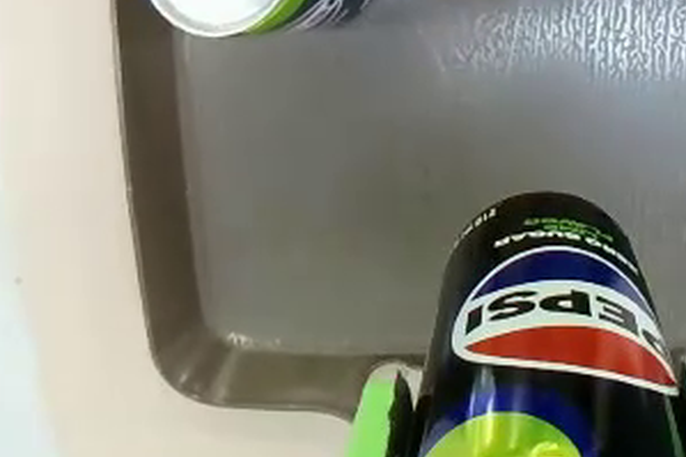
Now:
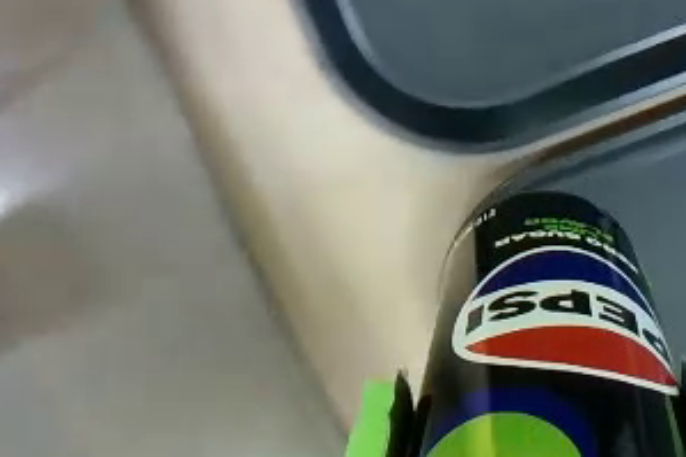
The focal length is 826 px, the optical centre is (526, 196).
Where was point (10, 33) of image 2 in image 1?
out of view
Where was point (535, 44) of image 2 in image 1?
out of view
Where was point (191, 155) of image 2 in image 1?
out of view
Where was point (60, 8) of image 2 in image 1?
out of view
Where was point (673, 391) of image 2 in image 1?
on the gripper
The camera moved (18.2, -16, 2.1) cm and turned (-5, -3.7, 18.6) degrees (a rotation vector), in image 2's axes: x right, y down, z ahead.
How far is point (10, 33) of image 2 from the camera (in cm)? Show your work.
Same point in image 1: out of view, so can't triangulate
Depth ≈ 27.7 cm
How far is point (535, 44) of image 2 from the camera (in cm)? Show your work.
Same point in image 1: out of view, so can't triangulate
Depth ≈ 28.7 cm
